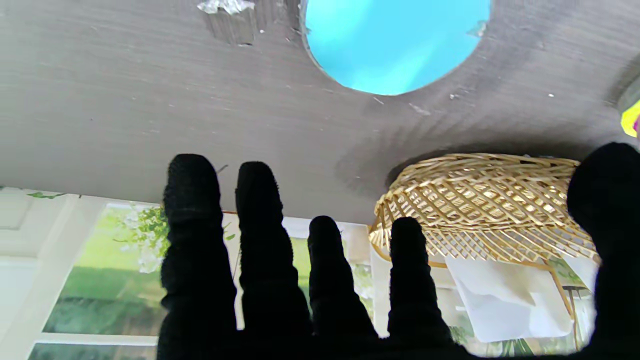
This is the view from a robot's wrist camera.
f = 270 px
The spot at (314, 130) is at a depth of 24 cm.
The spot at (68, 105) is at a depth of 23 cm.
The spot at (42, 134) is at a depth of 27 cm.
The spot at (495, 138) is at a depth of 24 cm.
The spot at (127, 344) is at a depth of 43 cm.
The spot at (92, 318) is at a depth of 43 cm.
